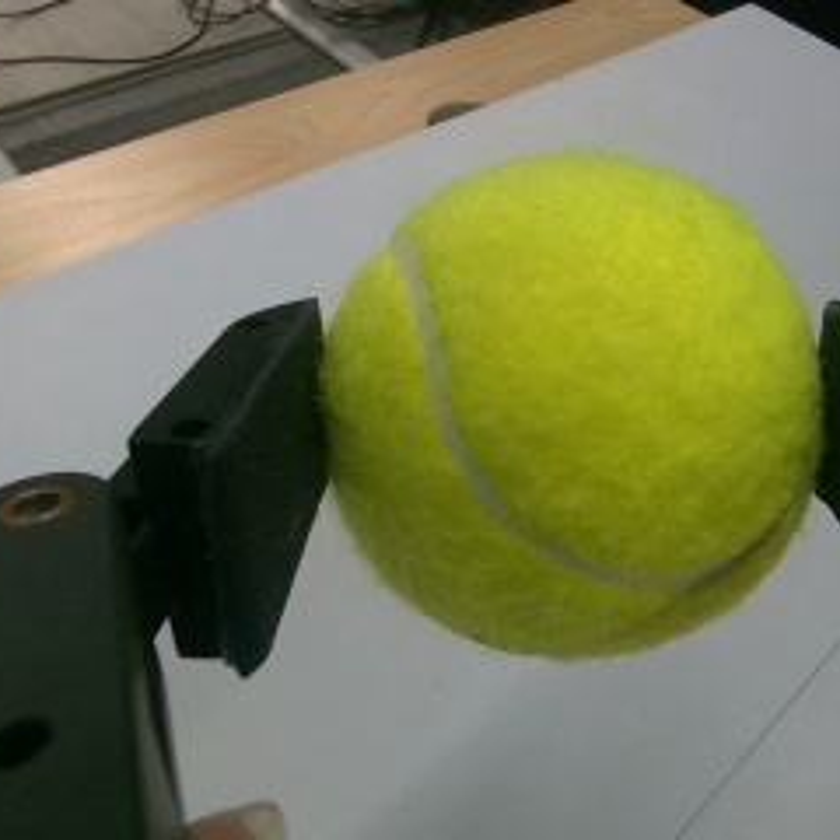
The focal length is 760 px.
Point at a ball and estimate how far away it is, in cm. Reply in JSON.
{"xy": [575, 404], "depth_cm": 8.8}
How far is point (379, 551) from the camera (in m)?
0.104
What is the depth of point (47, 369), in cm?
26.9
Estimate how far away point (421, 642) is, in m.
0.220
